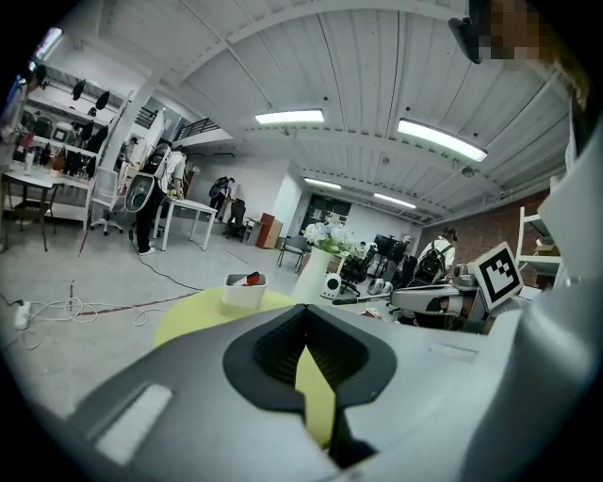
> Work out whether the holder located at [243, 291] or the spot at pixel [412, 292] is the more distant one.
I think the holder located at [243, 291].
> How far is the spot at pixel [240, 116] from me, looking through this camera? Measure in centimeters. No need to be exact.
That's 244 cm.
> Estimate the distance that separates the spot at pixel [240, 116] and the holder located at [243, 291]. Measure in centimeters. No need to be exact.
About 377 cm, straight-line.
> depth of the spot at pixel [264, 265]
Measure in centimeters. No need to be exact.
It's roughly 278 cm from the lens.
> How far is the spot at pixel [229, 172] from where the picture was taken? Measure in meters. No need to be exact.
4.45 m or so.
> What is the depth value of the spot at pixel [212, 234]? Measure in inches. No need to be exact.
Somewhere near 134 in.
